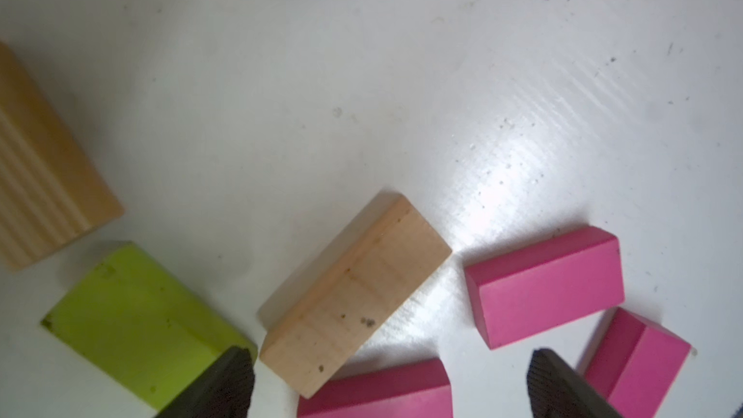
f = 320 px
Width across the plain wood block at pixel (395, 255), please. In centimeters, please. The plain wood block at pixel (395, 255): about 2.7 centimeters.
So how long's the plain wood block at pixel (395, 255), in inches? Around 2.9 inches long.
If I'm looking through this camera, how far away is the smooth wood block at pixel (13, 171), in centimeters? 9.1 centimeters or so.
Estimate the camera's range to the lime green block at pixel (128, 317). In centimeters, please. It's 10.4 centimeters away.
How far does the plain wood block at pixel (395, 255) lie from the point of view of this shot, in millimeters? It's 113 millimeters away.
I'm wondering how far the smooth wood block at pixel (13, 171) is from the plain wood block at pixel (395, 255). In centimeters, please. 11.4 centimeters
